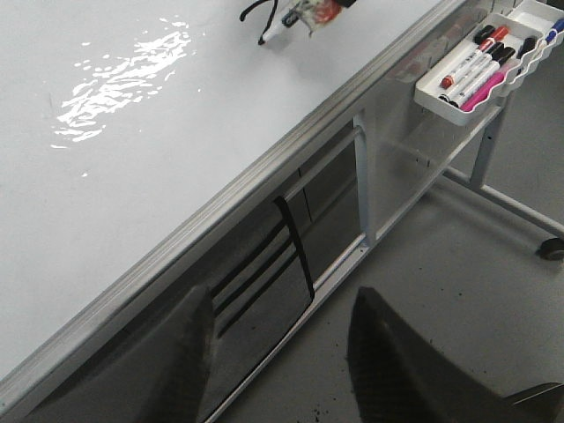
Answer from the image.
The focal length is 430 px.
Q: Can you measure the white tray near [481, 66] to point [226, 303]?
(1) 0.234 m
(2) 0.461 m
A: 2
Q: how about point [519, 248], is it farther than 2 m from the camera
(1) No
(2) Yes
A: 1
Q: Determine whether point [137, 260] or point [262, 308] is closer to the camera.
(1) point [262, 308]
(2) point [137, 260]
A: 2
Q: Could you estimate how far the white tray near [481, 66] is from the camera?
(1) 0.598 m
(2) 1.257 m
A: 1
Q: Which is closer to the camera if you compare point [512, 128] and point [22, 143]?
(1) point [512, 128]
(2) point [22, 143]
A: 2
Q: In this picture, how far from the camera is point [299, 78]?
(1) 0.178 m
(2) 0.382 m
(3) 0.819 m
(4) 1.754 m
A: 2
